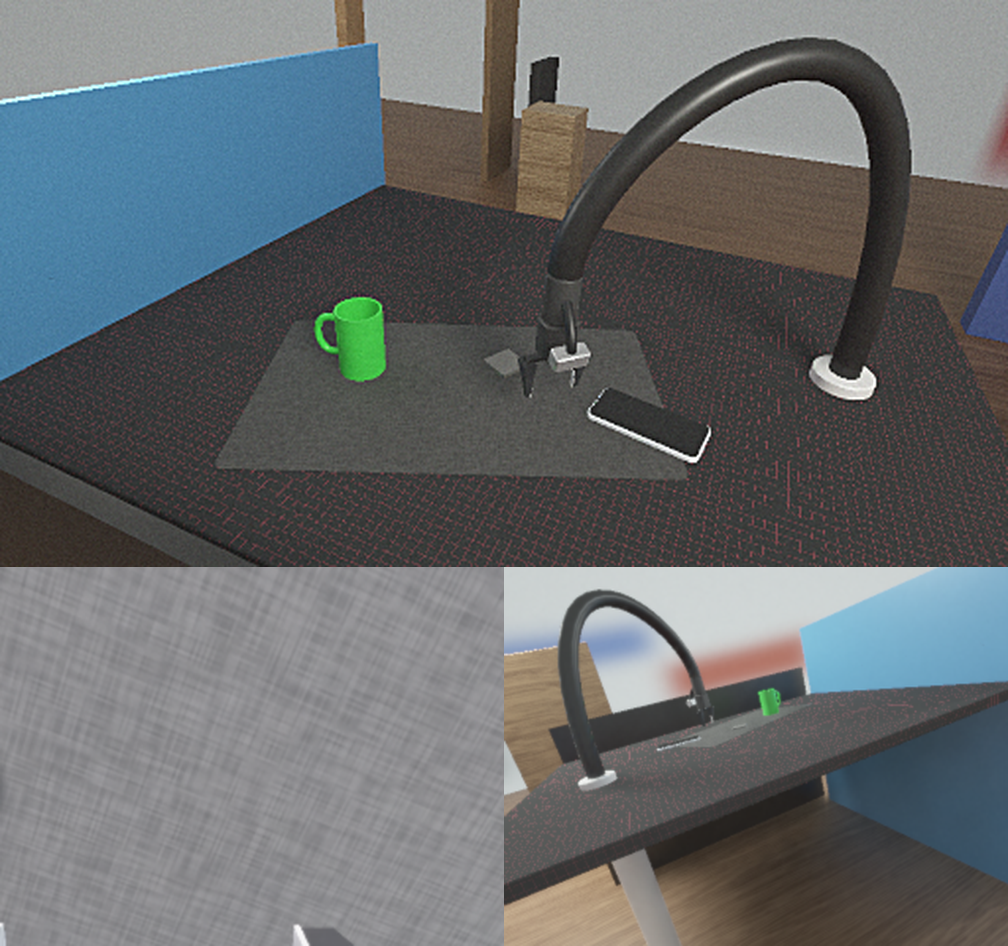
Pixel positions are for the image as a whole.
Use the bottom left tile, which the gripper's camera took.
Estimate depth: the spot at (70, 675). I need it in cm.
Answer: 10.9 cm
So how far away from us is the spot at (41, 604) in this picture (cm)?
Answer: 10.7 cm
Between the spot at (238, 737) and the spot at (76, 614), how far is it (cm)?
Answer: 5.2 cm
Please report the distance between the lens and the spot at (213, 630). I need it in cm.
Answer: 11.3 cm
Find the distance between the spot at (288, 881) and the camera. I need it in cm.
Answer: 12.5 cm
